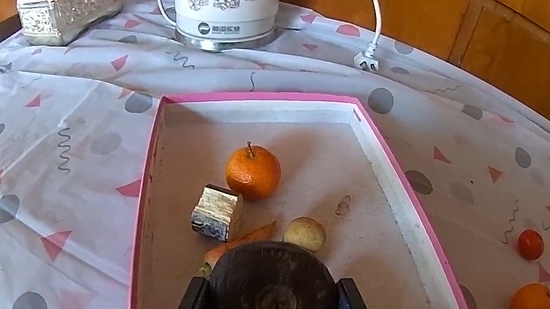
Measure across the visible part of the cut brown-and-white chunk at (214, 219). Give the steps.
Actual size ≈ 3.2 cm
Edges: (207, 236), (229, 189)
Size in pixels = √((229 - 207)² + (236 - 189)²) = 52 px
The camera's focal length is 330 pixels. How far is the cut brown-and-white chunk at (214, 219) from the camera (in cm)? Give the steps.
Distance from the camera = focal length × actual size / size in pixels = 330 × 3.2 / 52 = 20.3 cm
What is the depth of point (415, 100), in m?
0.353
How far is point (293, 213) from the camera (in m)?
0.241
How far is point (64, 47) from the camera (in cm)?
39.3
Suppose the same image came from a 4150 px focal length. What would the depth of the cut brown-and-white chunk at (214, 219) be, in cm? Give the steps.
Distance from the camera = focal length × actual size / size in pixels = 4150 × 3.2 / 52 = 255.4 cm
